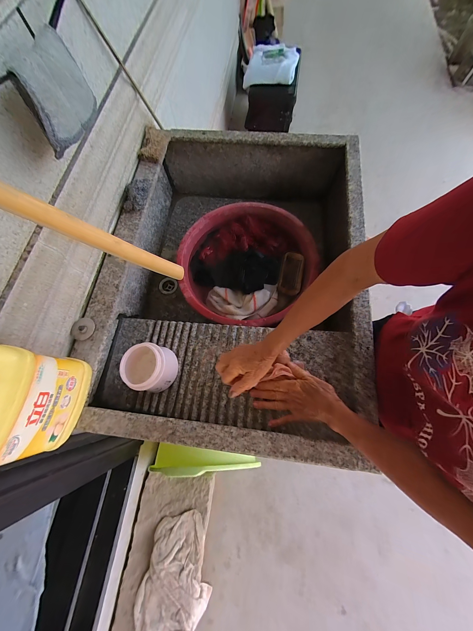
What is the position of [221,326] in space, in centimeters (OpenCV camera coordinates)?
(-3.6, 2.5, 53.6)

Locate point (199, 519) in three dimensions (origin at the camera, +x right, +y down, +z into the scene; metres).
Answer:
(-0.144, 0.795, 0.888)

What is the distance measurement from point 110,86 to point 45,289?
462 mm

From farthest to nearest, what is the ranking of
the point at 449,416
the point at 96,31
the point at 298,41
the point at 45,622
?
the point at 298,41 > the point at 45,622 > the point at 96,31 > the point at 449,416

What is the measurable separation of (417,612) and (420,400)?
125.7 cm

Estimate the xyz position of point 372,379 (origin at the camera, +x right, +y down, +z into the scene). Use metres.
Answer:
(0.247, 0.117, 0.414)

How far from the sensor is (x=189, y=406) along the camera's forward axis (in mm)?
488

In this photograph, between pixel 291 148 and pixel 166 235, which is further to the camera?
pixel 166 235

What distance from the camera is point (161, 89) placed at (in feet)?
2.184

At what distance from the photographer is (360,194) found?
0.552m

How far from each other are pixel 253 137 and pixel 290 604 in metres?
1.665

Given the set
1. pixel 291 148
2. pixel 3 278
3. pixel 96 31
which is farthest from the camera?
pixel 291 148

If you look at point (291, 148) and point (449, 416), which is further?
point (291, 148)

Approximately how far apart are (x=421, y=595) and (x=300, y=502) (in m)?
0.528

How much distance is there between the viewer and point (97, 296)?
19.56 inches

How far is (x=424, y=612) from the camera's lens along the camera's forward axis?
87.5cm

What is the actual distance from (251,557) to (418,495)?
102.6cm

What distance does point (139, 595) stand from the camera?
825 millimetres

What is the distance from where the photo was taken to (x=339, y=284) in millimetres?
340

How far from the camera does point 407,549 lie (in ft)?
2.921

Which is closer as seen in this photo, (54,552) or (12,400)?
(12,400)

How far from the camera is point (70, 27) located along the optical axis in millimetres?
381

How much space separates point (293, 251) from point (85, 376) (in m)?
0.572
